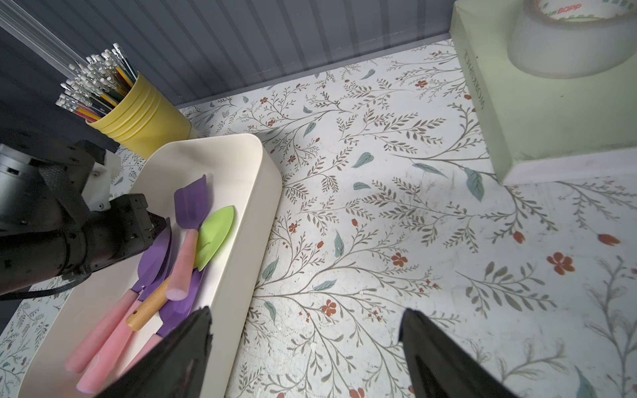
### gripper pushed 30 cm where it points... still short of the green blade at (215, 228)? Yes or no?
no

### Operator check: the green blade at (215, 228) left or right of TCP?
left

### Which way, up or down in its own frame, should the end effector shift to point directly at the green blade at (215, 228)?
down

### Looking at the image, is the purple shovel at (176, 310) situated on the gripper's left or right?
left

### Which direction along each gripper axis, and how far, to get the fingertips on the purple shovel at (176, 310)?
18.4 cm to the left / 18.1 cm down / 14.5 cm forward

